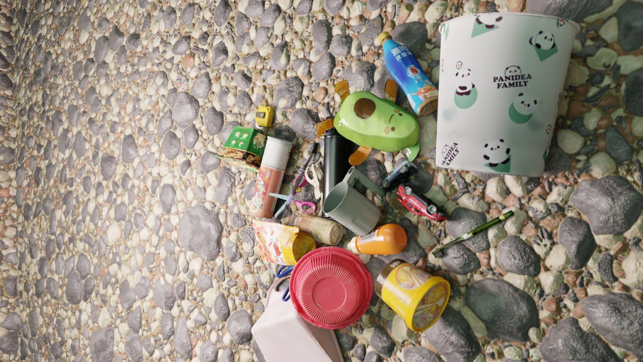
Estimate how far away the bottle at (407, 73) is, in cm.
101.5
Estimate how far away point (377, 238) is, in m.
1.000
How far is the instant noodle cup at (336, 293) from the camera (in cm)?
103.3
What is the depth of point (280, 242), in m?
1.125
